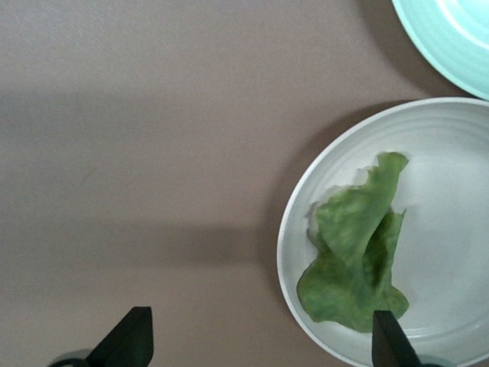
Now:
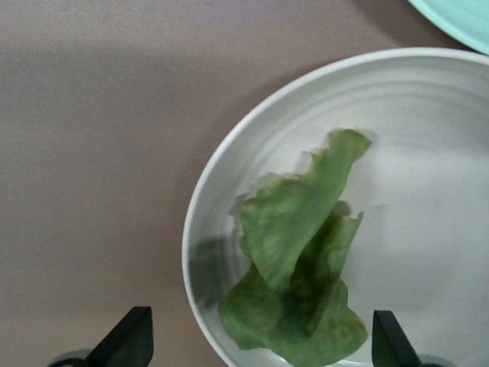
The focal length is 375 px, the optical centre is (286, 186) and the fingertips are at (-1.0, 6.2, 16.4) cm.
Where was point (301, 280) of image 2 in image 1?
[365, 260]
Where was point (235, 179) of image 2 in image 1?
[310, 192]
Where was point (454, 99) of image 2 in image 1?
[463, 128]
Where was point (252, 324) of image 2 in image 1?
[329, 297]
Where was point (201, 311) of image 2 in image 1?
[287, 291]
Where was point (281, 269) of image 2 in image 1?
[355, 251]
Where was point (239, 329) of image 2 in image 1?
[317, 303]
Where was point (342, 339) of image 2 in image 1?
[394, 306]
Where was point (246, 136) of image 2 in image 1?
[324, 161]
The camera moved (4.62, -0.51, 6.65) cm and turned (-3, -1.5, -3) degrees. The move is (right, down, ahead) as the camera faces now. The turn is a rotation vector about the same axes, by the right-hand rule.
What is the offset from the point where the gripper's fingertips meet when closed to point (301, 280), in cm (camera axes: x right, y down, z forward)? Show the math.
In image 1: (365, 260)
Lens distortion: small
With the camera's turn undone = (365, 260) rotated by (3, 1.5, 3) degrees = (371, 244)
Shift in x = 371 − 301 = 70 px
Pixels from centre = 371 − 286 = 85 px
Depth = (focal length × move right − pixels from centre × move ahead) ÷ shift = (375 × 4.62 − 85 × 6.65) ÷ 70 = (1732.5 − 565.25) ÷ 70 = 1167.25 ÷ 70 = 16.7 cm
Right of the camera = (x − centre x) × depth ÷ focal length = (301 − 286) × 16.7 ÷ 375 = 0.7 cm
Down from the camera = (y − centre y) × depth ÷ focal length = (280 − 186) × 16.7 ÷ 375 = 4.2 cm
From the fingertips = (right, down, depth) − fingertips = (0.7, 4.2, 16.7) − (-1.0, 6.2, 16.4) = (1.7, -2.0, 0.3) cm
Between the fingers? no
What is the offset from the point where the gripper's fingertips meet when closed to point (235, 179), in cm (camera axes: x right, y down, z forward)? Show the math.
In image 1: (310, 192)
Lens distortion: small
With the camera's turn undone = (310, 192) rotated by (3, 1.5, 3) degrees = (320, 174)
Shift in x = 320 − 235 = 85 px
Pixels from centre = 320 − 286 = 34 px
Depth = (focal length × move right − pixels from centre × move ahead) ÷ shift = (375 × 4.62 − 34 × 6.65) ÷ 85 = (1732.5 − 226.1) ÷ 85 = 1506.4 ÷ 85 = 17.7 cm
Right of the camera = (x − centre x) × depth ÷ focal length = (235 − 286) × 17.7 ÷ 375 = -2.4 cm
Down from the camera = (y − centre y) × depth ÷ focal length = (179 − 186) × 17.7 ÷ 375 = -0.3 cm
From the fingertips = (right, down, depth) − fingertips = (-2.4, -0.3, 17.7) − (-1.0, 6.2, 16.4) = (-1.4, -6.5, 1.3) cm
Between the fingers? no
